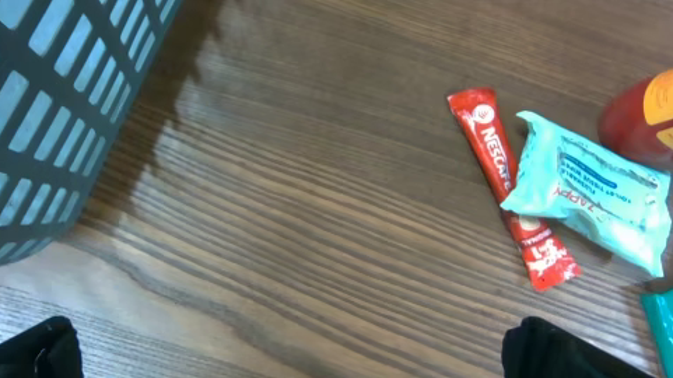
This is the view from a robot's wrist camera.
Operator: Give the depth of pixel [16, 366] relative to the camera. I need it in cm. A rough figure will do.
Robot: 7 centimeters.
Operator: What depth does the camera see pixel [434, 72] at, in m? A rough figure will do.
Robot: 0.35 meters.
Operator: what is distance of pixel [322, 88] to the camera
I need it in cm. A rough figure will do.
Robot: 34 centimeters.
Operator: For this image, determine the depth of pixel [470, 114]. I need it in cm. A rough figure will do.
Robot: 34 centimeters.
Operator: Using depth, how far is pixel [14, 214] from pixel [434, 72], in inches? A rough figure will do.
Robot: 11 inches.
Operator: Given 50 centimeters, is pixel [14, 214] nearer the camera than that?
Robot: Yes.
